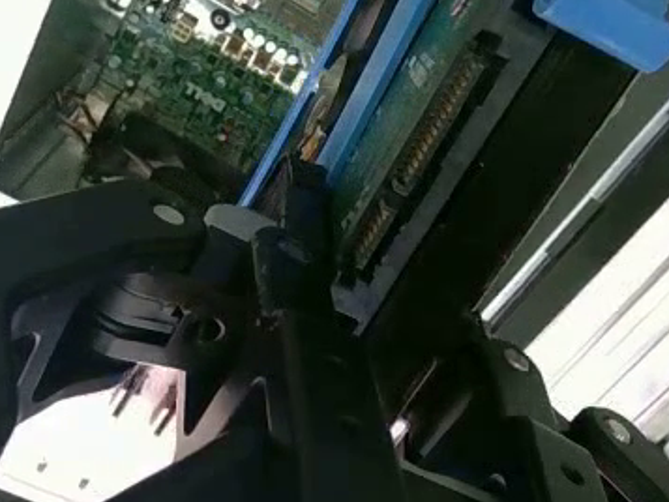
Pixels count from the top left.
Would you say point (274,315) or point (563,390) is farther from the camera?
point (563,390)
At what distance from the camera does the disk seen at (454,94) appear, in cm?
11.2 centimeters
Judging from the image, how far is the disk seen at (454,94) from point (248,59), in cm?
35.6 centimeters
Checking: how far is point (72,73) from my camera right now, in cm?
42.6 centimeters
What's nearer the camera in this picture, point (653,456) or point (285,379)?
point (285,379)
